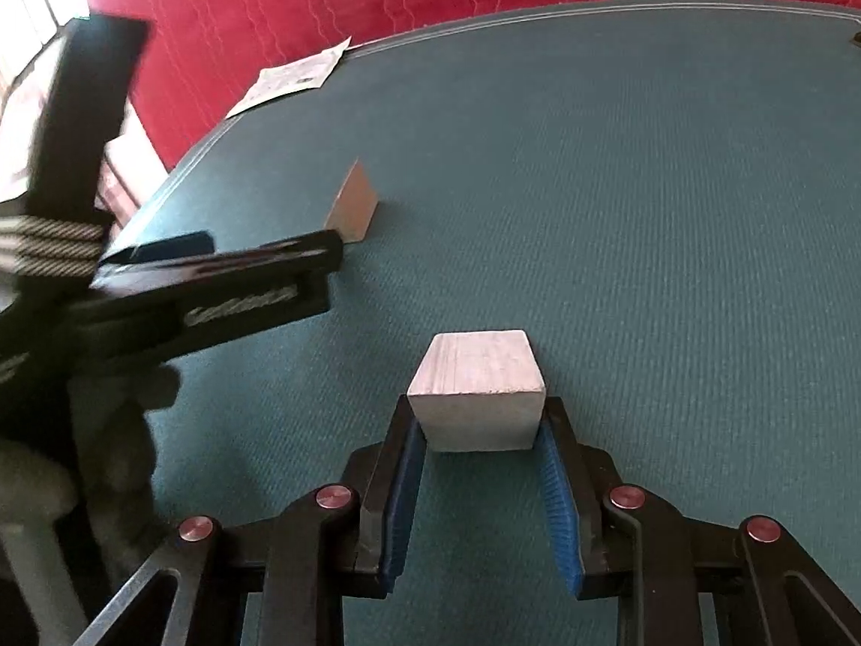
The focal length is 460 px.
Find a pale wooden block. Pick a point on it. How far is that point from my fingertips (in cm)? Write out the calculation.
Where the fingertips would meet: at (478, 416), depth: about 12.9 cm
Pale wooden block: at (475, 399), depth: about 9.9 cm
Forward = object depth - fingertip depth = 9.9 - 12.9 = -3.0 cm
Right of the fingertips: about -0.1 cm
Down from the fingertips: about -1.2 cm
Total distance = sqrt(forward^2 + right^2 + down^2) = sqrt((-3.0)^2 + (-0.1)^2 + (-1.2)^2) = 3.2 cm
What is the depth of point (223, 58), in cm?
54.5
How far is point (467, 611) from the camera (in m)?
0.098
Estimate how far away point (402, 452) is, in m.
0.090
